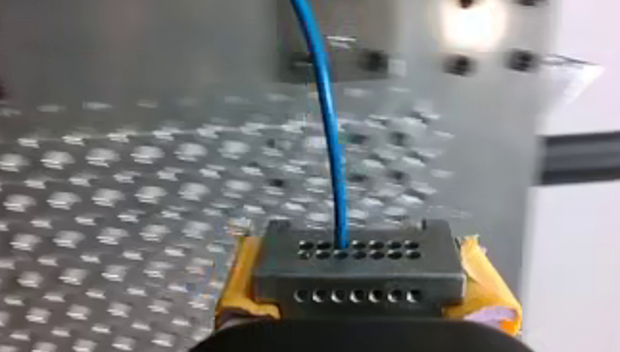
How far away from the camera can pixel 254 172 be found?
0.28m

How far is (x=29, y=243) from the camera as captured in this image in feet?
0.95

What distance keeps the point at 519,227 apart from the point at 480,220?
0.071ft

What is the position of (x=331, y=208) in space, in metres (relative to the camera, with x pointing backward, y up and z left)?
(-0.292, -0.017, -0.011)

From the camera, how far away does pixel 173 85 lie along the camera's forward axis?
10.63 inches

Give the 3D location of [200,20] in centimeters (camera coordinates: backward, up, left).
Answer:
(-26.1, 6.9, 4.8)

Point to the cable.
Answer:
(327, 102)

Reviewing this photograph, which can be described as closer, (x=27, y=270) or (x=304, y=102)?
(x=304, y=102)

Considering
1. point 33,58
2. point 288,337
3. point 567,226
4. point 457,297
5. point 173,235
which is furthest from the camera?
point 567,226

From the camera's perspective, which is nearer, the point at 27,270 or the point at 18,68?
the point at 18,68

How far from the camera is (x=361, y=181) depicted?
28.8cm

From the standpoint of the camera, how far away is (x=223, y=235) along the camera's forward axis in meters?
0.29

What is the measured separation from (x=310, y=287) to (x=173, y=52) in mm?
184

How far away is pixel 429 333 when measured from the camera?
0.08 m

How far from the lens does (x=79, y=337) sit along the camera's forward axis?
12.09 inches

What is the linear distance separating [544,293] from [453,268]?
0.895 ft

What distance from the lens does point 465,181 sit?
29.0 cm
